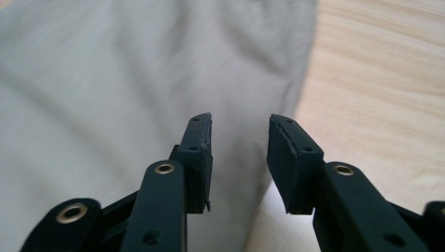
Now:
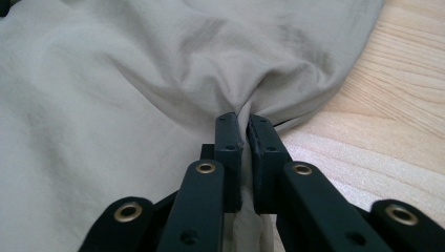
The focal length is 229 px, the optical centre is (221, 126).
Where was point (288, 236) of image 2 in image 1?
on the gripper
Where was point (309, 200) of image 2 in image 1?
on the gripper
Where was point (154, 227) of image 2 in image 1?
on the gripper
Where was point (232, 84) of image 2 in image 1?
hidden
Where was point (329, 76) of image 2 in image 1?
hidden
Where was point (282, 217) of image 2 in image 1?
on the gripper
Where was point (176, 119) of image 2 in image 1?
hidden
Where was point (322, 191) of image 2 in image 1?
on the gripper
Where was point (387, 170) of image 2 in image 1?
hidden
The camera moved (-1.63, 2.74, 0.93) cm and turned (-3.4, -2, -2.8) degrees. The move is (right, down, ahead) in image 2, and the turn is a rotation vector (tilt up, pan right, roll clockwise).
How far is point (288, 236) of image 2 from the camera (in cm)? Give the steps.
Same point in image 1: it moves with the camera, so can't triangulate
Estimated depth ~ 6.8 cm
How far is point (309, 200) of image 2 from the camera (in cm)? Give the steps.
Same point in image 1: it moves with the camera, so can't triangulate
Estimated depth ~ 5.7 cm
